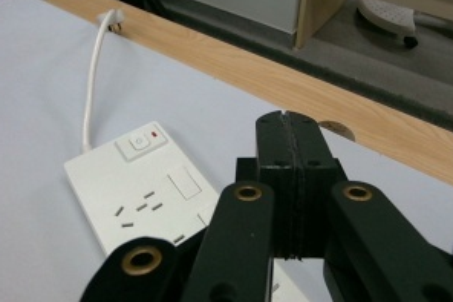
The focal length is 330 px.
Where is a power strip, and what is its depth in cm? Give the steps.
Location: (138, 190)
Edge pixels: (89, 219), (194, 166)
Apparent size = √((194 − 89)² + (219 − 166)²) = 118 px
Real size ≈ 8.3 cm
Depth = focal length × real size / apparent size = 330 × 8.3 / 118 = 23.2 cm
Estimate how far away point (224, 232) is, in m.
0.061
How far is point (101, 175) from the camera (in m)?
0.260
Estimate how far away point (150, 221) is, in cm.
23.3
